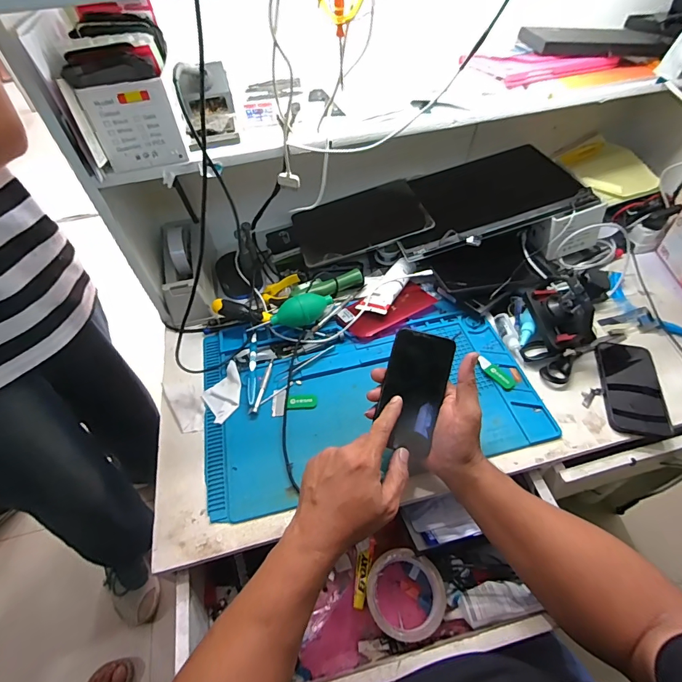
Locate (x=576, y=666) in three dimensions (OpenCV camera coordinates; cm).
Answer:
(31.5, 43.5, 51.5)

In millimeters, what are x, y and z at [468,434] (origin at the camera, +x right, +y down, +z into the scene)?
(140, 103, 424)

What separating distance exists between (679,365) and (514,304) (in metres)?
0.244

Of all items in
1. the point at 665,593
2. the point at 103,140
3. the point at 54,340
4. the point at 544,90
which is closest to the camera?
the point at 665,593

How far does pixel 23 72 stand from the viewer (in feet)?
1.307

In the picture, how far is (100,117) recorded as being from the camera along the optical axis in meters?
0.449

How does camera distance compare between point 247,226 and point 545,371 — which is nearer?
point 545,371

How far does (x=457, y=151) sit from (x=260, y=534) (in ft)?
2.556

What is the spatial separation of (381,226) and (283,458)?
0.458 m

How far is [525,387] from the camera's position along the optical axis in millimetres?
573

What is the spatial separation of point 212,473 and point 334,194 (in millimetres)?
563

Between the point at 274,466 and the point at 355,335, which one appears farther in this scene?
the point at 355,335

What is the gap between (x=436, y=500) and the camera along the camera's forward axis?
54.2cm

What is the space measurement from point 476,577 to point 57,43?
2.803 ft

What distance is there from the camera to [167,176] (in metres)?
0.510

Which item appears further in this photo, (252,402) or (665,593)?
(252,402)

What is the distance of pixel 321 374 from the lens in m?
0.608

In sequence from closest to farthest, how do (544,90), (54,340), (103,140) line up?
1. (103,140)
2. (544,90)
3. (54,340)

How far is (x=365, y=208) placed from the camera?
0.786 m

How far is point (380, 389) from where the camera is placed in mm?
487

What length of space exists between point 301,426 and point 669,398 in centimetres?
52.1

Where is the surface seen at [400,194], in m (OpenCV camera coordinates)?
(0.120, -0.295, 0.778)

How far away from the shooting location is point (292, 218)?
2.617 ft
